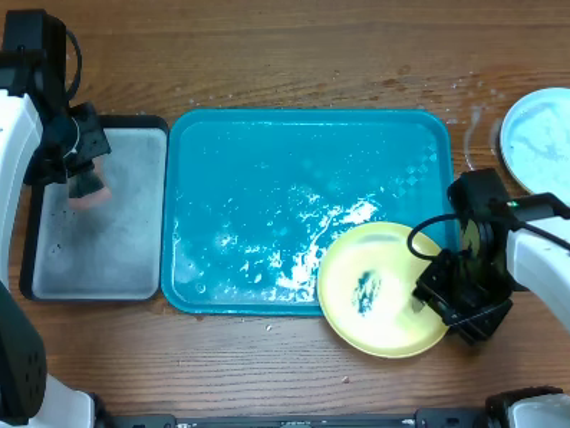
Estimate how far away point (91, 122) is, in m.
0.74
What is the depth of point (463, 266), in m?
0.74
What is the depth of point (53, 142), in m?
0.67
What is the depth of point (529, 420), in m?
0.64
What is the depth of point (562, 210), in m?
0.61
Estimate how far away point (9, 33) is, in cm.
63.5
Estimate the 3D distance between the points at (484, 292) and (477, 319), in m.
0.06
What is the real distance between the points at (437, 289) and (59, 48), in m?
0.50
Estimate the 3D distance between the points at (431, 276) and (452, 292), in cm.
3.4
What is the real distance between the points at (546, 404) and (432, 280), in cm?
18.3
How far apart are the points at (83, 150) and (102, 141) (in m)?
0.02
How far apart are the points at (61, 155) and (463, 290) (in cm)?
46.6
